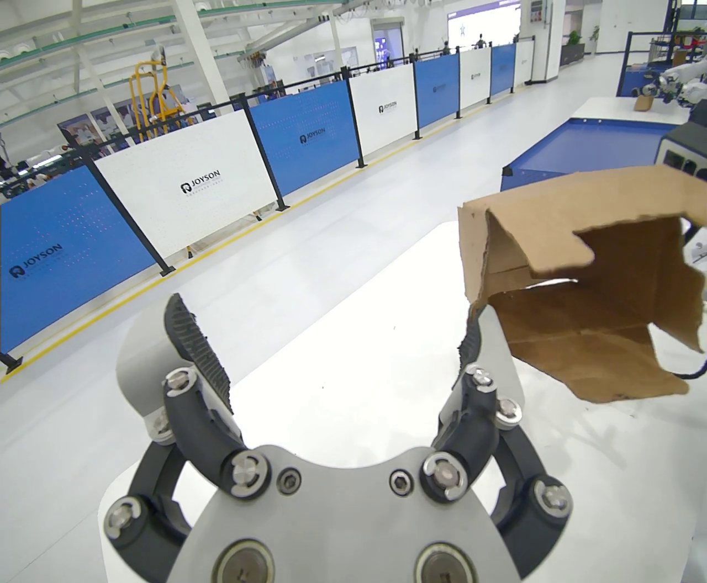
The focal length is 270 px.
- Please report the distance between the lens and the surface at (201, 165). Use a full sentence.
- Seen from the camera, the surface at (201, 165) lies at a depth of 95.8 inches.
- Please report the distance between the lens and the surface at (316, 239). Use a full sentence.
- Seen from the camera, the surface at (316, 239) lies at a depth of 92.3 inches.
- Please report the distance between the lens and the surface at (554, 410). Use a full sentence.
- Seen from the camera, the surface at (554, 410) lies at a depth of 13.6 inches.
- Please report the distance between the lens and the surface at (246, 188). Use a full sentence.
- Seen from the camera, the surface at (246, 188) lies at a depth of 109.7 inches.
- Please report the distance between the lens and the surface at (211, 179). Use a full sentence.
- Seen from the camera, the surface at (211, 179) lies at a depth of 99.7 inches.
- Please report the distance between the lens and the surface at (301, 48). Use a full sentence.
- Seen from the camera, the surface at (301, 48) lies at a depth of 205.3 inches.
